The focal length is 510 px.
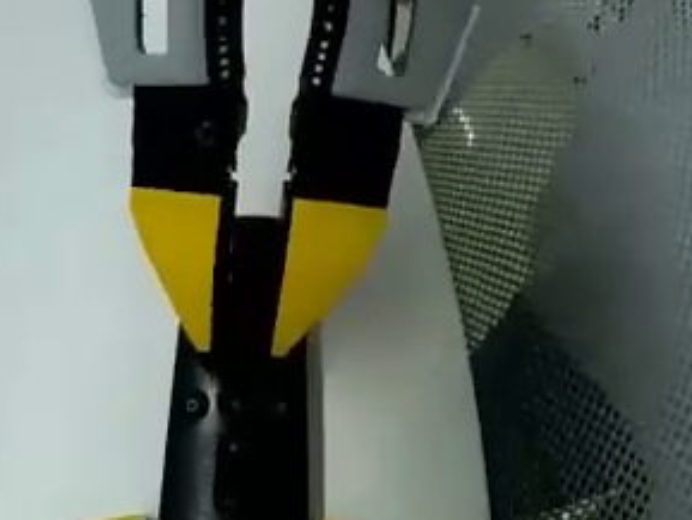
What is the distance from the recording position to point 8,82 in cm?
21.6

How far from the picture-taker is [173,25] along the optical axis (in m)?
0.091

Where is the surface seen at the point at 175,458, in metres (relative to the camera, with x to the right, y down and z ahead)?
(-0.042, 0.051, 0.117)

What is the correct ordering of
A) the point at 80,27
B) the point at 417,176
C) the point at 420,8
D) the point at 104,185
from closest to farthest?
the point at 420,8
the point at 104,185
the point at 417,176
the point at 80,27

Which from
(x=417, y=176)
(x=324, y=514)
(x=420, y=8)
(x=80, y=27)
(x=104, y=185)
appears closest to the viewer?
(x=420, y=8)

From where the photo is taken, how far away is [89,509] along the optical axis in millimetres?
112

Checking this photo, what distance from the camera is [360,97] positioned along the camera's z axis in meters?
0.105

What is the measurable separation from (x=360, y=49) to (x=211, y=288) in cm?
6.6

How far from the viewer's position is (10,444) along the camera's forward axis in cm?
11.7

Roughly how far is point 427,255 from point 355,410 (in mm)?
67

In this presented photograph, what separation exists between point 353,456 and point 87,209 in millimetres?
131

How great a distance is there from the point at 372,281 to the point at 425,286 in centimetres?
1.9

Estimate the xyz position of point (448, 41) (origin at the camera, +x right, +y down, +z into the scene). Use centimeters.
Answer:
(2.4, -4.7, 10.2)

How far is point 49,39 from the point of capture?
24.6cm

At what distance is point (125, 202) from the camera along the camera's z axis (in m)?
0.178

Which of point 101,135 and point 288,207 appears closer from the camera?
point 288,207

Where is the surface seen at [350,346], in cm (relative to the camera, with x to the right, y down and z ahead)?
(0.2, 2.7, 15.9)

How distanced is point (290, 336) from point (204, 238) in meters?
0.035

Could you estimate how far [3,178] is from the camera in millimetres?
176

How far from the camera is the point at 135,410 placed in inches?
5.22

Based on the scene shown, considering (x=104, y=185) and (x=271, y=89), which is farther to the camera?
(x=271, y=89)
